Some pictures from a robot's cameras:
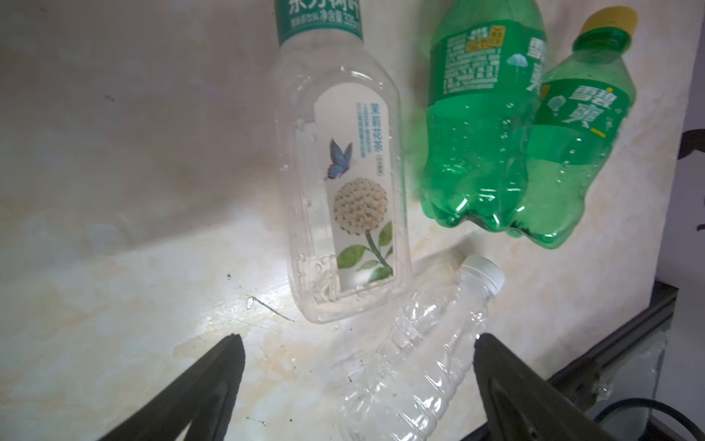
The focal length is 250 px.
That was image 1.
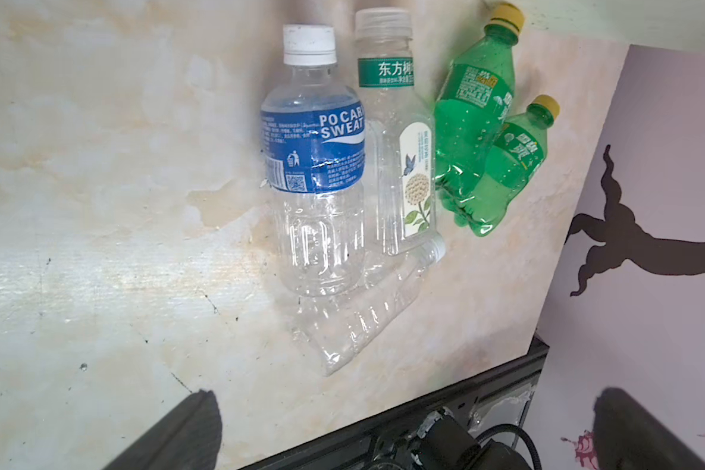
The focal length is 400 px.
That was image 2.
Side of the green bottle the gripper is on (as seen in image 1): left
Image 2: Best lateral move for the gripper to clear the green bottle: left.
